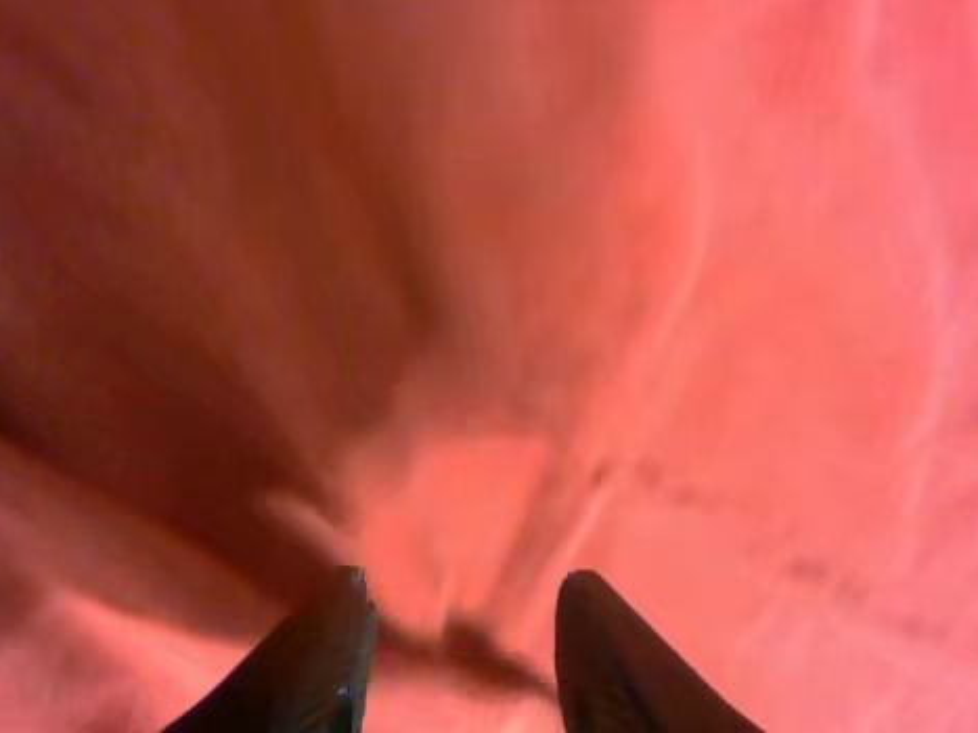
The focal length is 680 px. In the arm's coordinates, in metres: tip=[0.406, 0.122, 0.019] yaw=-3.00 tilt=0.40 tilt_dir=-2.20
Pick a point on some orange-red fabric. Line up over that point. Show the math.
Orange-red fabric: at (482, 283)
Spot straight below the gripper: (414, 524)
Error right in the picture ~ 0.011 m
Error up in the picture ~ 0.043 m
Picture right, in the arm's axes = (cos(yaw), sin(yaw)) = (cos(-3.00), sin(-3.00)) = (-0.990, -0.141)
Picture up, in the arm's axes = (-sin(yaw), cos(yaw)) = (0.141, -0.990)
Move = error right * picture right + error up * picture up = 0.011 * (-0.990, -0.141) + 0.043 * (0.141, -0.990) = (-0.005, -0.044) m
Target = tip + move = (0.406, 0.122) + (-0.005, -0.044) = (0.401, 0.078) m
Length of the move = sqrt((-0.005)**2 + (-0.044)**2) = 0.044 m
Lined up before the move (within 0.02 m)? 0.044 >= 0.02, so no
